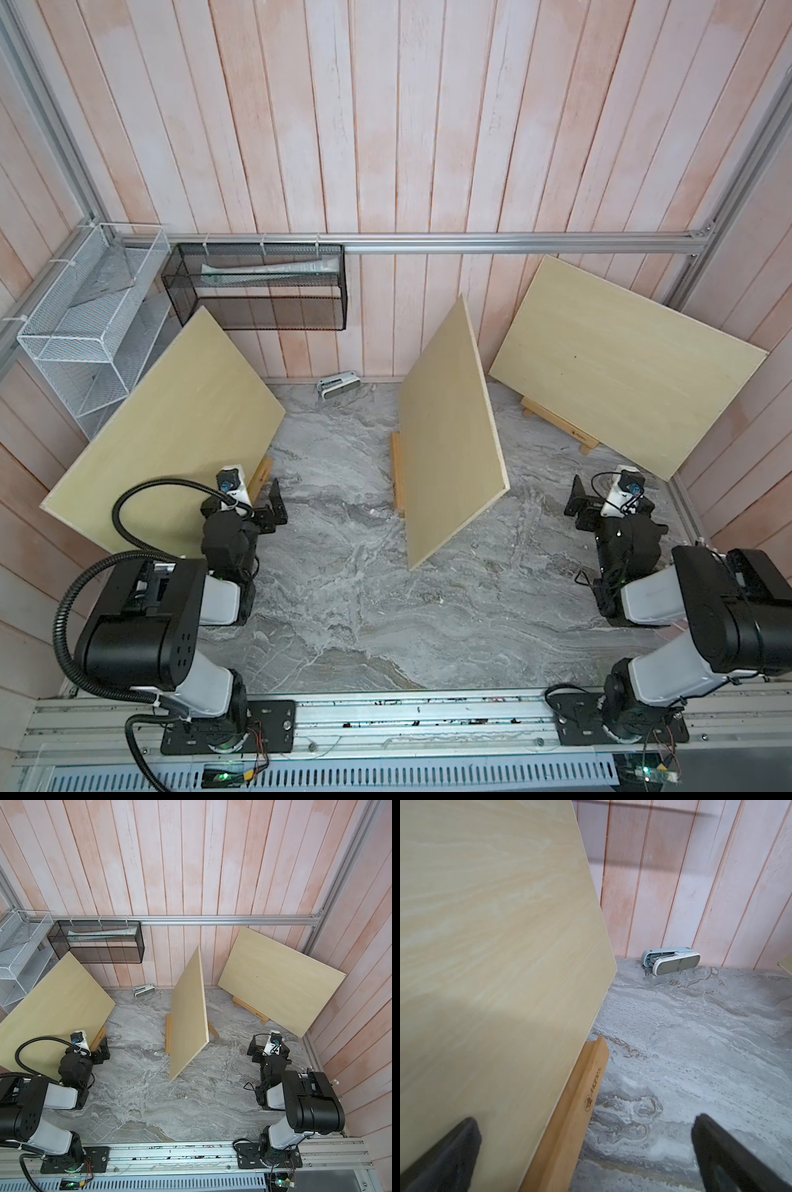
**Question:** Please say distance from gripper finger tip until the stapler located at (670, 962). A rough figure will do.
**Answer:** 342 millimeters

